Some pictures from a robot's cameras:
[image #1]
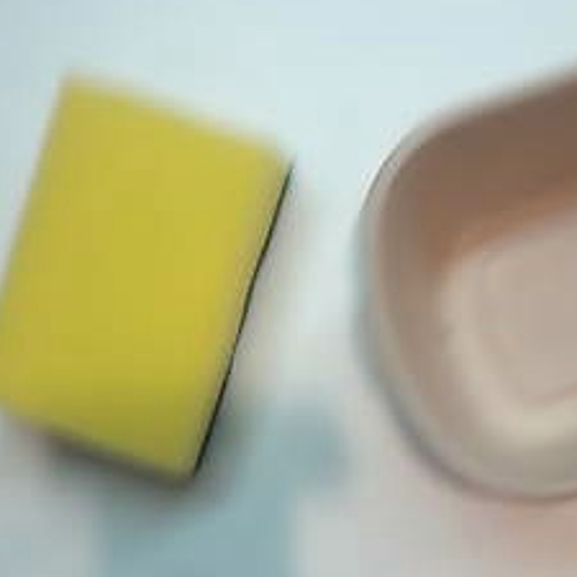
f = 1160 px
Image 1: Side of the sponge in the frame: left.
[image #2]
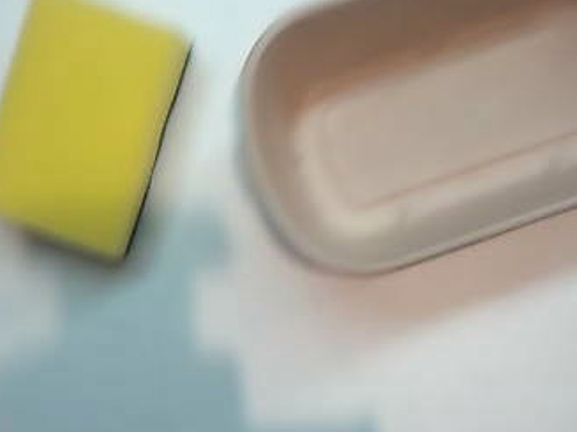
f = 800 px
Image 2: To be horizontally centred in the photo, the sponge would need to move right.
